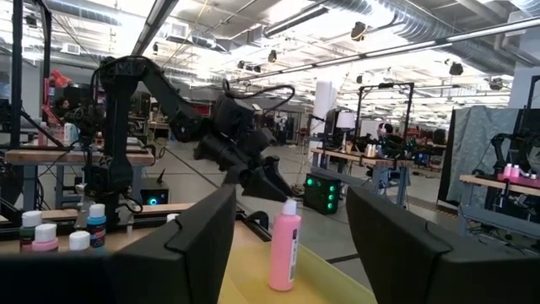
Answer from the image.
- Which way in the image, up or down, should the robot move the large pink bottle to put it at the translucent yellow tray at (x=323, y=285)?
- Down
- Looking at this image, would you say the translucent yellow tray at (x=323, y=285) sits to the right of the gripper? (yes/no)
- Yes
